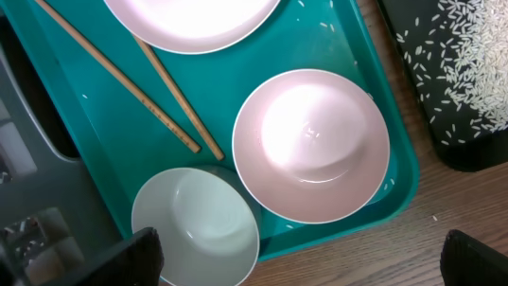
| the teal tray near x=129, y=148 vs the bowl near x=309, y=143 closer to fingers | The bowl. |
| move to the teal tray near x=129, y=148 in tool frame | Left: 0.179 m, down: 0.074 m, forward: 0.209 m. |
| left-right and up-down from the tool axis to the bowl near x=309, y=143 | Right: 0.008 m, down: 0.053 m. |
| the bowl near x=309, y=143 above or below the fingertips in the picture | Above. |
